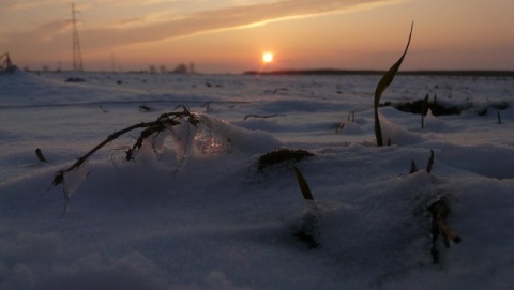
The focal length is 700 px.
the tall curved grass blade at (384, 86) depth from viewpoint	0.561 m
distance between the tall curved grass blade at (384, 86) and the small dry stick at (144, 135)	0.195 m
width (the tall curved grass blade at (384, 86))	0.007 m
